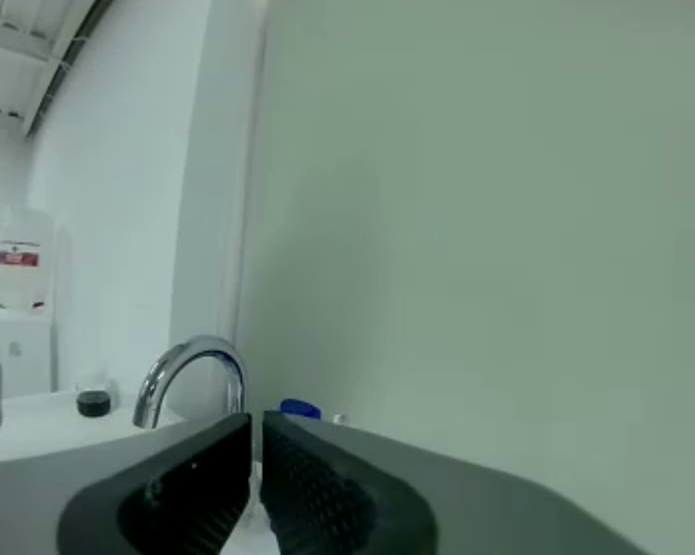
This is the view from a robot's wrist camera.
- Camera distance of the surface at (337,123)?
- Looks like 0.533 m.
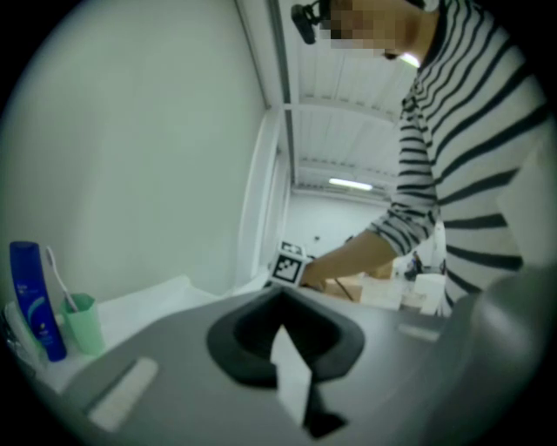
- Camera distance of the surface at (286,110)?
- Looks like 1.395 m.
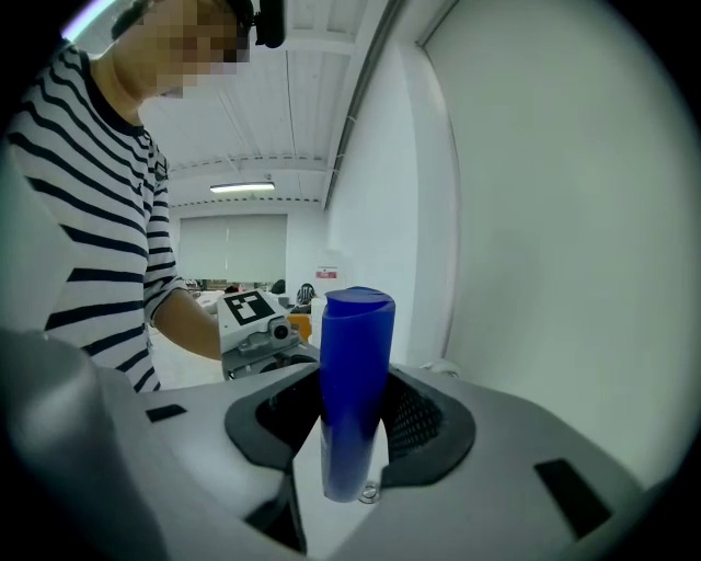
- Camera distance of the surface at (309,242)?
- Looks like 4.141 m.
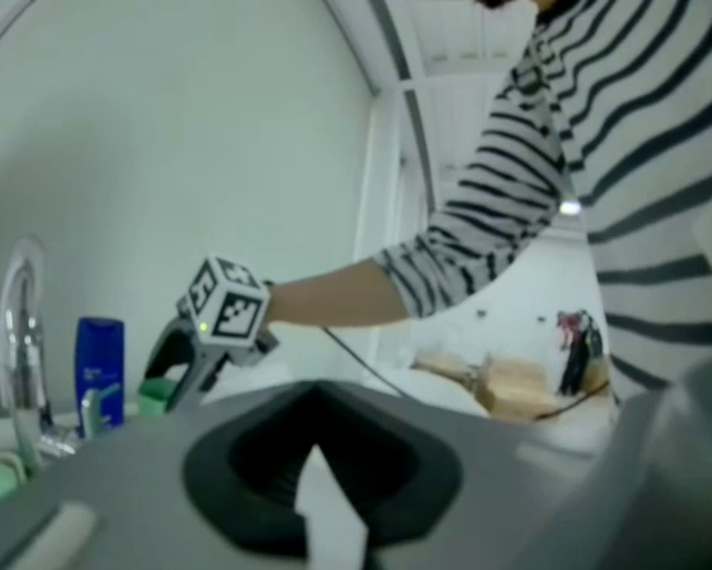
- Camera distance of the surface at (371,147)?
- Looks like 1.292 m.
